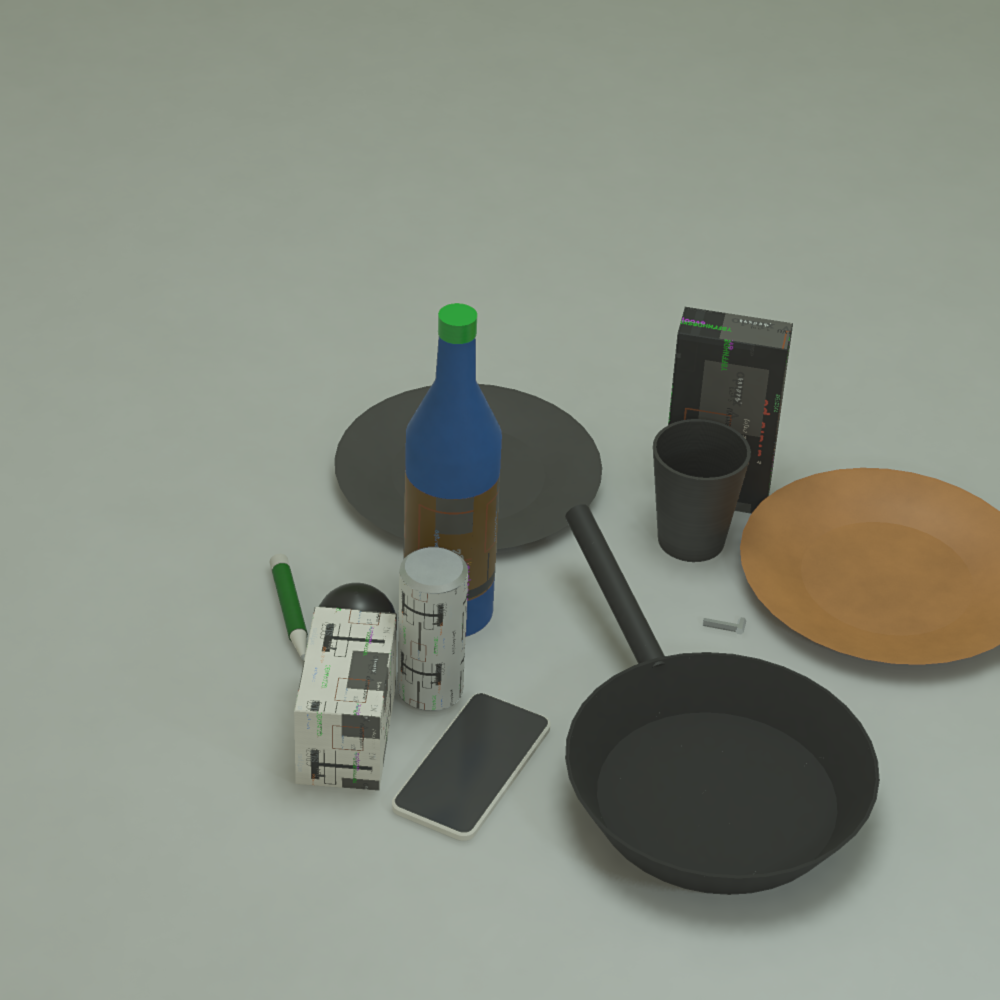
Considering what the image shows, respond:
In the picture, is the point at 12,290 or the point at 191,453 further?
the point at 12,290

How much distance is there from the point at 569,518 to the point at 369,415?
27.2cm

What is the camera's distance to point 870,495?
7.157 ft

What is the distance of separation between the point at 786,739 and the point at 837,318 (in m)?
0.60

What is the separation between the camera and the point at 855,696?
2.00 m

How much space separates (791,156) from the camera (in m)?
2.64

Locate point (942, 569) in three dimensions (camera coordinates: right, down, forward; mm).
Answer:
(381, 60, 2121)

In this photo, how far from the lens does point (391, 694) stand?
6.389 ft

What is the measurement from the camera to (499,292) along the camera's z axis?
2425mm

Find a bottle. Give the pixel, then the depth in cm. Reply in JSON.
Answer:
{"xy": [456, 465], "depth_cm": 191.8}

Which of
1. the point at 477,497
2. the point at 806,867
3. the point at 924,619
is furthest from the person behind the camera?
the point at 924,619

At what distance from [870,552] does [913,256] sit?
1.578ft

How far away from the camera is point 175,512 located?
2146 mm

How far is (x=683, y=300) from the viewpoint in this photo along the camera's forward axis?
7.960 feet

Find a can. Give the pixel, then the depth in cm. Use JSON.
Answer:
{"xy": [432, 628], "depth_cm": 190.6}

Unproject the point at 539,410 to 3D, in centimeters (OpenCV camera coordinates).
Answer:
(3.6, -8.2, 225.7)

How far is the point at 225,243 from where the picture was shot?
2.47 metres

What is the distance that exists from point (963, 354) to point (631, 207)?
15.51 inches

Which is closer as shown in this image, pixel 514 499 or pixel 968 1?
pixel 514 499
